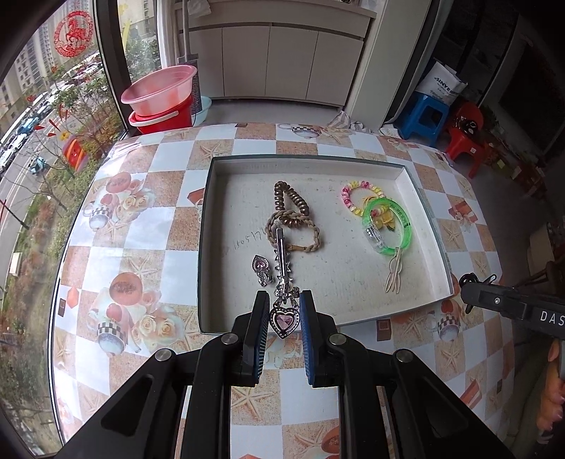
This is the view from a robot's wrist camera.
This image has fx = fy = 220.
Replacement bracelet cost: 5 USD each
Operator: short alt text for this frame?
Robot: Gripper above a tray of jewellery
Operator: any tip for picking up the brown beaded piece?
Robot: Lift gently, don't strain the string
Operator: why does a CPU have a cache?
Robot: It keeps often-used data close so the CPU waits less on main memory.
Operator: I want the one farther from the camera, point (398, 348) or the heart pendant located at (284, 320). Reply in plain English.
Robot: Point (398, 348) sits farther back.
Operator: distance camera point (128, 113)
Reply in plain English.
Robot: 79.8 centimeters, roughly.
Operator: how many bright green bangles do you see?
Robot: One
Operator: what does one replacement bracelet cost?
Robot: One replacement bracelet costs 5 USD.
